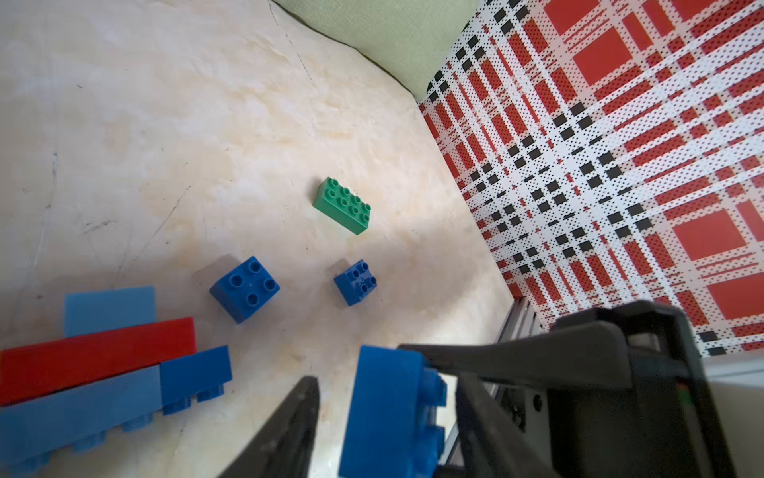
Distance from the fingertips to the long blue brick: twenty millimetres.
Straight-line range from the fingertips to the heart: one hundred thirty-two millimetres.
